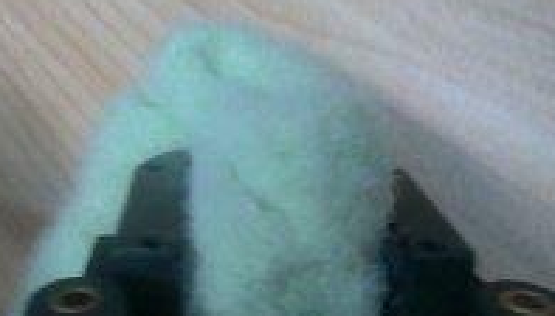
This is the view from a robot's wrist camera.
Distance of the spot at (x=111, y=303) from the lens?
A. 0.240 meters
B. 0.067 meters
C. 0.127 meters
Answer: B.
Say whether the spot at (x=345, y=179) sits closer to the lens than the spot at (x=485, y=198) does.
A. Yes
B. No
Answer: A.
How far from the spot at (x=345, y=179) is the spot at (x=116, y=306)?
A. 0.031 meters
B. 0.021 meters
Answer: A.
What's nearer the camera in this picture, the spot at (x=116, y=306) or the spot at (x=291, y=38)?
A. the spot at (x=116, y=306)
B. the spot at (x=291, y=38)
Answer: A.
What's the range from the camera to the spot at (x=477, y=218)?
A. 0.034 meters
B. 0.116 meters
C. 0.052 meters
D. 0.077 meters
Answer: B.
